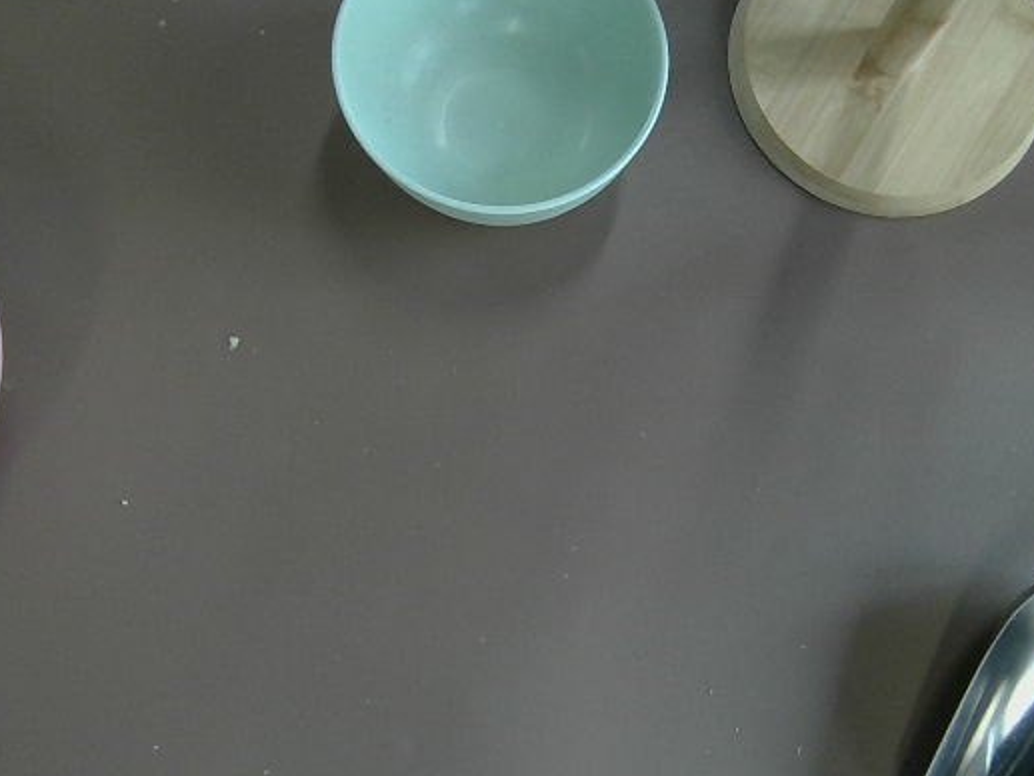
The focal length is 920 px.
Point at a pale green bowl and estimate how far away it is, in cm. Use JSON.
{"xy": [501, 95], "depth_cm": 41.7}
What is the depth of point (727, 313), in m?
0.42
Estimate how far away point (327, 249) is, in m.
0.41
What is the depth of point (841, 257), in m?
0.42
